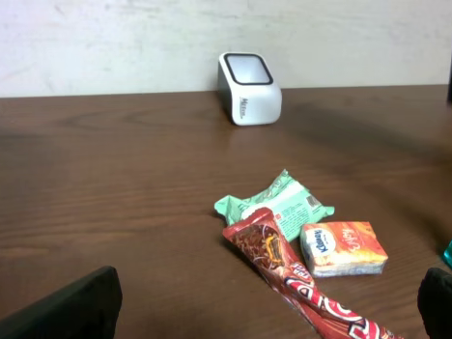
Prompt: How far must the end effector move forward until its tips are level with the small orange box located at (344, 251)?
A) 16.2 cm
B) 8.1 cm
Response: A)

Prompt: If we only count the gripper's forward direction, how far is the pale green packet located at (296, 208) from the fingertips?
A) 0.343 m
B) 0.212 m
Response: B)

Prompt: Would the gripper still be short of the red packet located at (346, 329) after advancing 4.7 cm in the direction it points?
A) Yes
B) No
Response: A)

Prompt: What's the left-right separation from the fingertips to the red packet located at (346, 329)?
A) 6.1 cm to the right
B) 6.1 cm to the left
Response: A)

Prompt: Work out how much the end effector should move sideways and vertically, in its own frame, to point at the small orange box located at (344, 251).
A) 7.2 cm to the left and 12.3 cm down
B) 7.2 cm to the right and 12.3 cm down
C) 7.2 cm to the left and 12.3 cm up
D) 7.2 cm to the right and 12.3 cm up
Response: B)

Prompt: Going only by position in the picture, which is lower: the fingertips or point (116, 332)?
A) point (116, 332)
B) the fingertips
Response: A)

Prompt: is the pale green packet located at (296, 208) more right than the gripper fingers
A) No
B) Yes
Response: B)

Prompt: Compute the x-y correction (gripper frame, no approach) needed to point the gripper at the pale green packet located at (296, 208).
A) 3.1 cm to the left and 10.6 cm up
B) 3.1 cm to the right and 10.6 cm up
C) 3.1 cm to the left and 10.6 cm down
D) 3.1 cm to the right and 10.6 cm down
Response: D)

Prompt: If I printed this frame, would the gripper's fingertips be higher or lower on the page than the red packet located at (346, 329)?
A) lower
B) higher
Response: B)

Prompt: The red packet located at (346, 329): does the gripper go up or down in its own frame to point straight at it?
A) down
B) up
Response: A)

